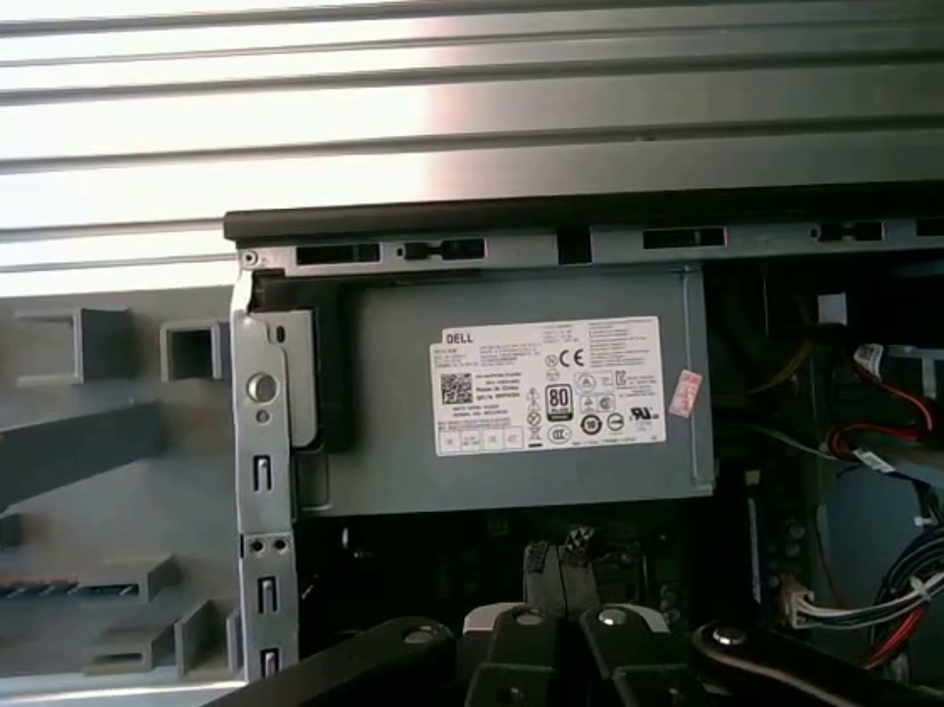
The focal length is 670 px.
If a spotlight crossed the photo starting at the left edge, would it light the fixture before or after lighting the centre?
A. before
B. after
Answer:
A
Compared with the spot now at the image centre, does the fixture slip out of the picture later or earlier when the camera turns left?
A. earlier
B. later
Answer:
B
